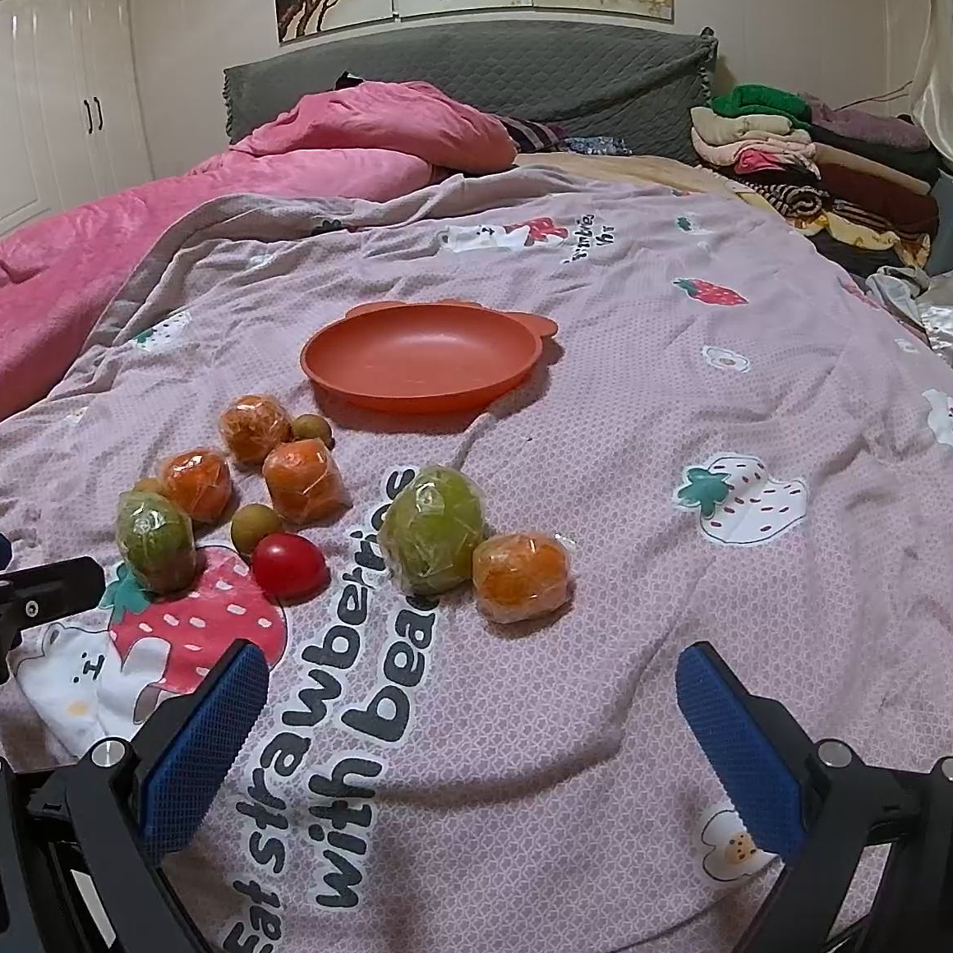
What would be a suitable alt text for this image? A robot gripper faces a bed with wrapped fruit and an empty orange plate on a strawberry-print blanket.
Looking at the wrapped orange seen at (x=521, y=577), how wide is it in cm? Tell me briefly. 3.7cm, roughly.
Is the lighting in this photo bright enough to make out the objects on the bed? Yes, the indoor lighting is bright enough to show the objects clearly.
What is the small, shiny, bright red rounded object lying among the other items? A small tomato
